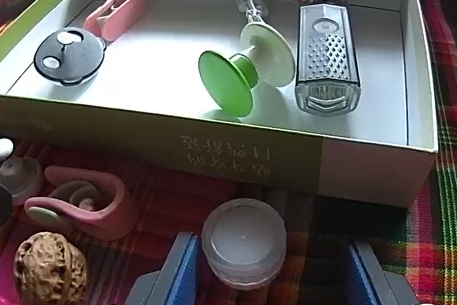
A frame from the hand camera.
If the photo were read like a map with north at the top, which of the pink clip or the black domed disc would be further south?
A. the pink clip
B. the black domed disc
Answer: B
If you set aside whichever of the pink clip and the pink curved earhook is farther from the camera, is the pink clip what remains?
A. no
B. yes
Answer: A
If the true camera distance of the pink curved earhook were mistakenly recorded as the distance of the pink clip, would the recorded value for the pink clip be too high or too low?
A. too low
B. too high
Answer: A
